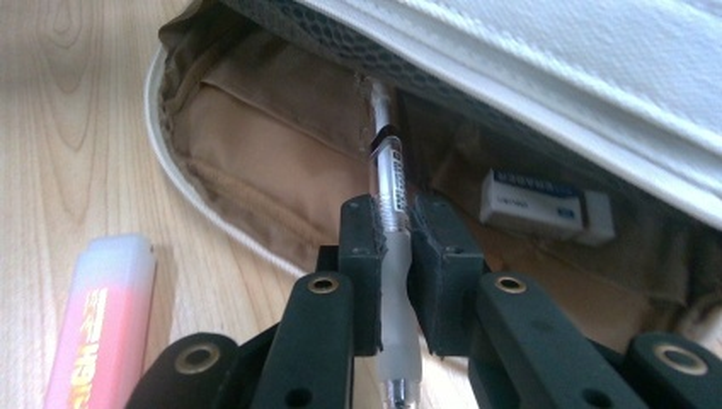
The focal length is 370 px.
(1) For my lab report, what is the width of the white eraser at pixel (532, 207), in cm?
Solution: Just about 2.0 centimeters.
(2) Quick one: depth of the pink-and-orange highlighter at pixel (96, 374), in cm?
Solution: About 11.2 centimeters from the camera.
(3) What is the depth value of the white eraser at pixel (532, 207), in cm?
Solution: I'd estimate 12.7 centimeters.
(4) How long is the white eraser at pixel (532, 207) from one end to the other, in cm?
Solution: Around 3.3 centimeters long.
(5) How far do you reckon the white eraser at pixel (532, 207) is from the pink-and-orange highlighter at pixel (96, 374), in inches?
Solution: Straight line: 5.9 inches.
